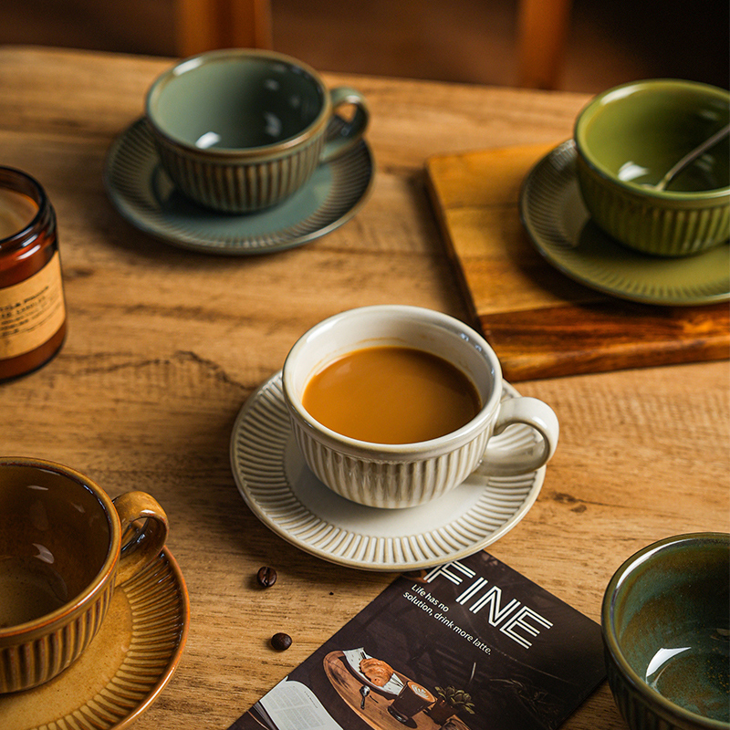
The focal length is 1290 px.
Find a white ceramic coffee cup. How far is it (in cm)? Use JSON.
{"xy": [419, 458], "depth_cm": 53.6}
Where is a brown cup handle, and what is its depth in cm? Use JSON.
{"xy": [139, 532], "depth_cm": 52.7}
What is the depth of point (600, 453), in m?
0.620
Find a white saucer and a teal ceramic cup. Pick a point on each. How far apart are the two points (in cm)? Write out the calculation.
White saucer: pixel (359, 523), depth ≈ 56.9 cm
Teal ceramic cup: pixel (247, 127), depth ≈ 79.6 cm
Gap across the image ≈ 22.8 cm
Depth gap = 79.6 - 56.9 = 22.7 cm
Distance = √(gap across the image² + depth gap²) = √(22.8² + 22.7²) = 32.2 cm
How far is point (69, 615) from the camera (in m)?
0.476
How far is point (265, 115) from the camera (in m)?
0.793
